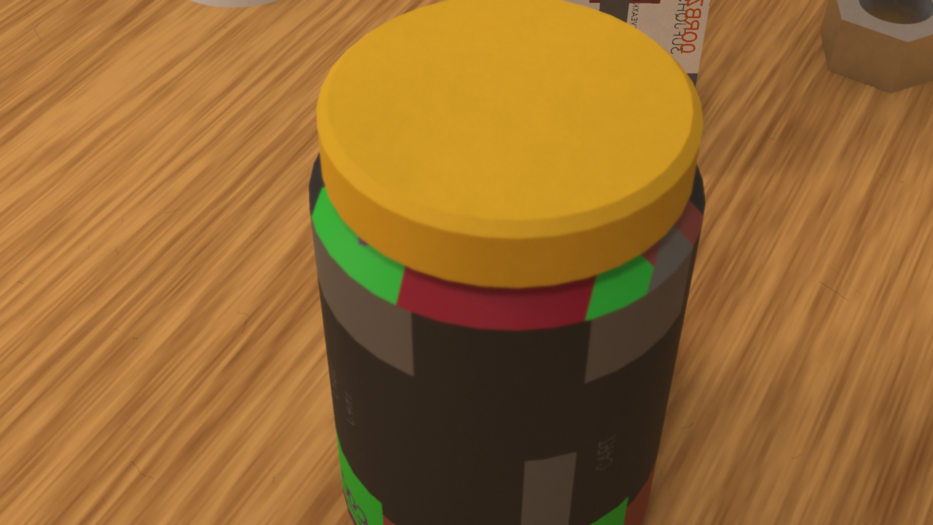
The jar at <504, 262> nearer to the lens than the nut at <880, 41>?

Yes.

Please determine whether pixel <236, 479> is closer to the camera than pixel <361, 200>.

No.

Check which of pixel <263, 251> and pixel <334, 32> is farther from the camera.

Pixel <334, 32>.

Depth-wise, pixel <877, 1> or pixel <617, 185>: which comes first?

Pixel <617, 185>.

